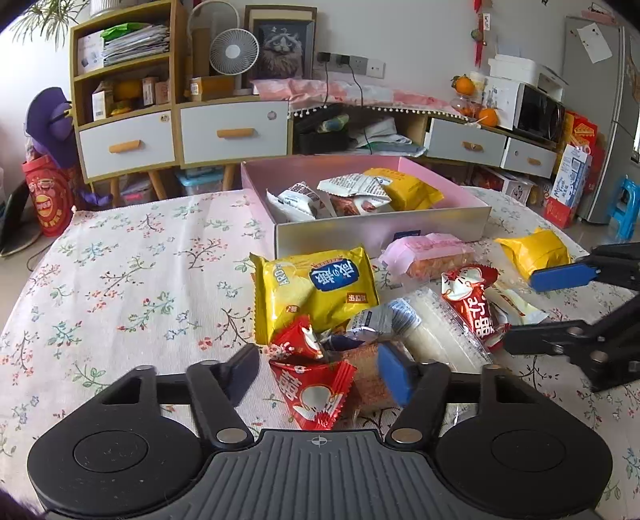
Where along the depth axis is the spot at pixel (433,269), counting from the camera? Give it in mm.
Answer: Looks like 241 mm.
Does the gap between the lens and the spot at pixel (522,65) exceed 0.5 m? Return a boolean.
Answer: true
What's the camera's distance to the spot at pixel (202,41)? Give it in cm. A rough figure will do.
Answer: It's about 73 cm away.
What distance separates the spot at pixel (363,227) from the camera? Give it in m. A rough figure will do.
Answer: 0.25 m or so.
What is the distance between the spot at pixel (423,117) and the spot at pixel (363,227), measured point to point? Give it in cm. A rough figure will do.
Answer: Straight line: 103 cm.
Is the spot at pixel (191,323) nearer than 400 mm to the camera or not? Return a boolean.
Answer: true
